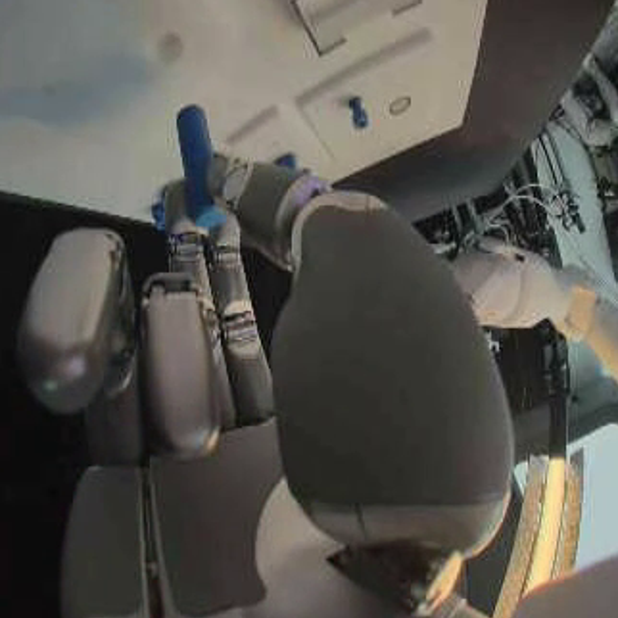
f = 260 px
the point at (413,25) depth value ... 12.5 centimeters
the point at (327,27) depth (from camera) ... 10.4 centimeters
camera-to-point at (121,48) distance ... 8.4 centimeters
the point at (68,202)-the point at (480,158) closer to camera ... the point at (68,202)
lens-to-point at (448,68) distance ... 16.6 centimeters
